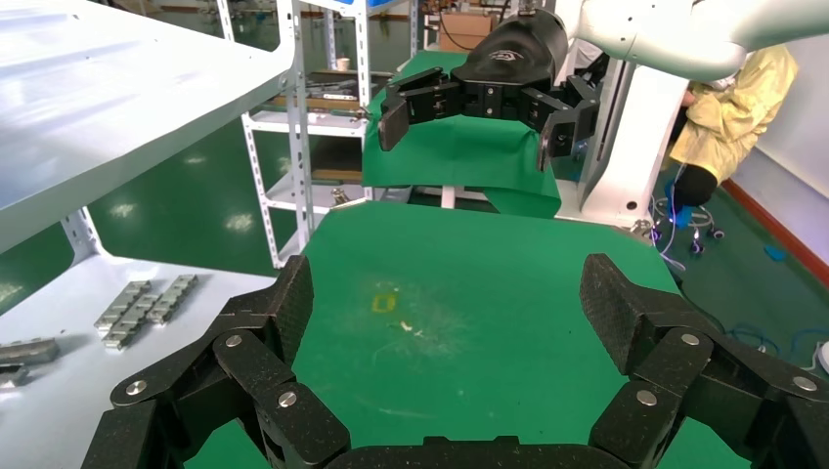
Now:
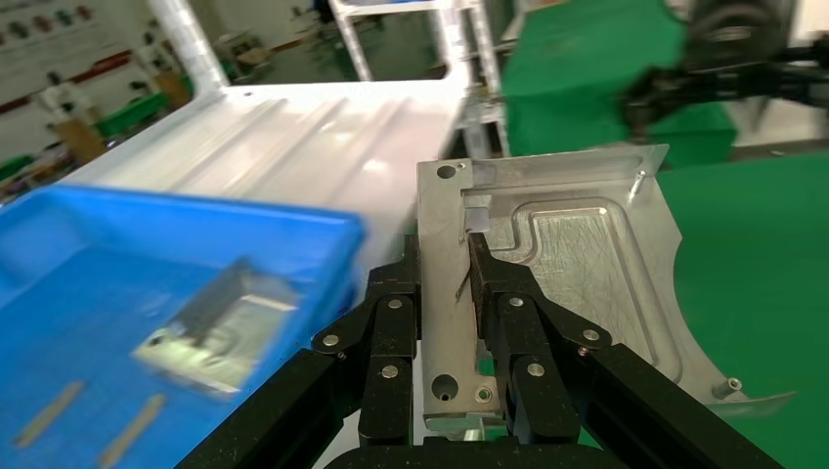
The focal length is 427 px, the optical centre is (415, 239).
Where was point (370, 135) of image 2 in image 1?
[152, 78]
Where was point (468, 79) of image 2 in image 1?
[294, 56]
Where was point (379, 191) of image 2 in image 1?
[115, 128]
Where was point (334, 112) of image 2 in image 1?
[125, 46]
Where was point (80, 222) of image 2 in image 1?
out of view
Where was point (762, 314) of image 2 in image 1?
[497, 334]
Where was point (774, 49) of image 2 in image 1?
[532, 80]
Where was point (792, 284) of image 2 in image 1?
[529, 311]
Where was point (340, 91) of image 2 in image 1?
[147, 29]
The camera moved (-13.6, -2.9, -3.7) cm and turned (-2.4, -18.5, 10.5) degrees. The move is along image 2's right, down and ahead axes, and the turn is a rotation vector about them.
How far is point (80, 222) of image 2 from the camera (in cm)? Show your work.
In image 1: out of view, so can't triangulate
Depth by eye ≈ 53.3 cm
